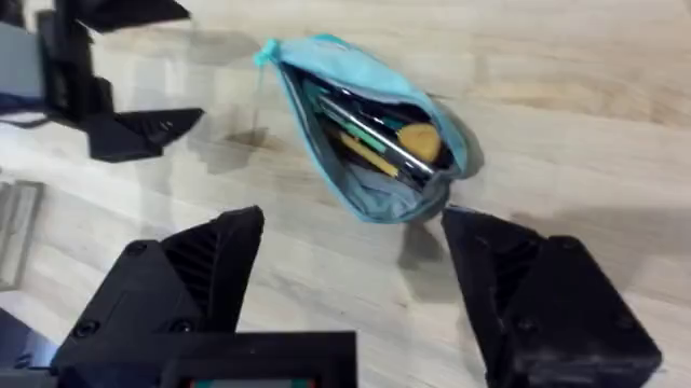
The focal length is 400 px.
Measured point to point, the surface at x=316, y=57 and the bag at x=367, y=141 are 0.09 m apart.
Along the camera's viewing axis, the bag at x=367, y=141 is 0.39 m out.
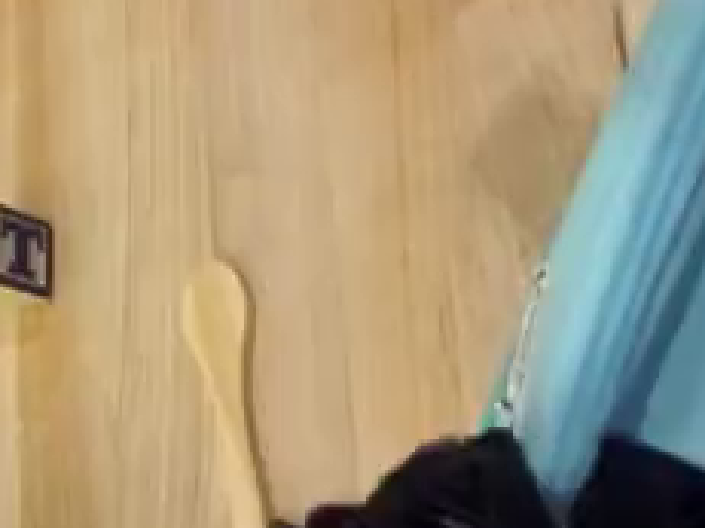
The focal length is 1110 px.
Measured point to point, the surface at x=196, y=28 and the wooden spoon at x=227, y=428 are 0.14 m apart.
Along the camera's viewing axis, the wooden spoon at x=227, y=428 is 0.34 m out.
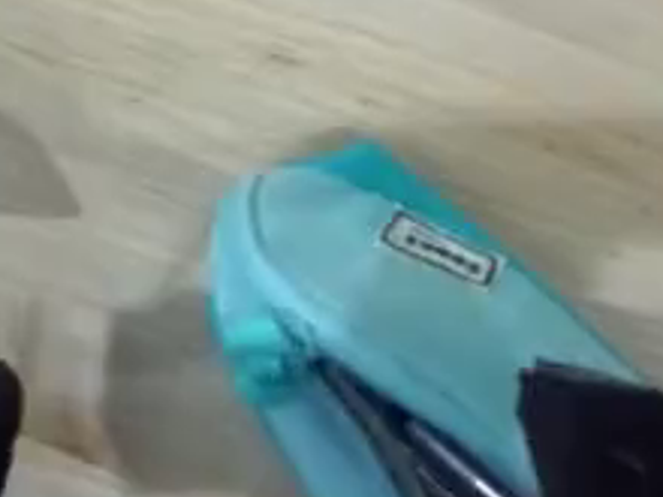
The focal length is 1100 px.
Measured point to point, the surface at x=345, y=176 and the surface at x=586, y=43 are 0.09 m apart.
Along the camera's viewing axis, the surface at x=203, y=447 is 0.36 m out.
